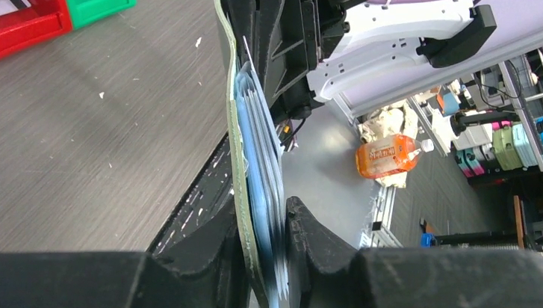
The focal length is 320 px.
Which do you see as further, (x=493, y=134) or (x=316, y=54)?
(x=493, y=134)

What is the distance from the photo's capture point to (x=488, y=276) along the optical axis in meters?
0.032

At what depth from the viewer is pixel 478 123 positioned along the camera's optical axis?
140.5 centimetres

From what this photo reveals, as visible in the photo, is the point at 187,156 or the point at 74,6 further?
the point at 187,156

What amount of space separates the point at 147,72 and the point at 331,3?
13.82 inches

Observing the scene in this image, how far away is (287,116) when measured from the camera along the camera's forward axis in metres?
0.648

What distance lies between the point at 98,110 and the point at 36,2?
0.154 metres

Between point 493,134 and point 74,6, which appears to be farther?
point 493,134

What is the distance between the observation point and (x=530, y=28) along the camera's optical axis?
2.241 feet

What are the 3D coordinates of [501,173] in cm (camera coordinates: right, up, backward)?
(372.4, -32.0, -518.6)

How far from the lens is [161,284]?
0.116 ft

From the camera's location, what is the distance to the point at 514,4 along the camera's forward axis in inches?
26.19

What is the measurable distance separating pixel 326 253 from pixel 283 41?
189 mm

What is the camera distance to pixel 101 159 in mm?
449

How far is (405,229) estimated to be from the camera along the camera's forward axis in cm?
336.6

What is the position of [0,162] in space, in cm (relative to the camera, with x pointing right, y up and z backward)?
(-31.5, -1.0, -36.9)

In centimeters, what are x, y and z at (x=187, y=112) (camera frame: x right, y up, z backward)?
(-14.9, 7.3, -57.2)

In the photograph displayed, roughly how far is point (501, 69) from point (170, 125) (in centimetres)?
88.9

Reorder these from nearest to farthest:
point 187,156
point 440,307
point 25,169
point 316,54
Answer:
point 440,307 → point 316,54 → point 25,169 → point 187,156

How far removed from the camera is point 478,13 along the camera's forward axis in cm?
40.1

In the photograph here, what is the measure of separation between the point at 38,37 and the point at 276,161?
0.438m

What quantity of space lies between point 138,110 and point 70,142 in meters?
0.113

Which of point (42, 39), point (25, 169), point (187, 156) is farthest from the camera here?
point (187, 156)
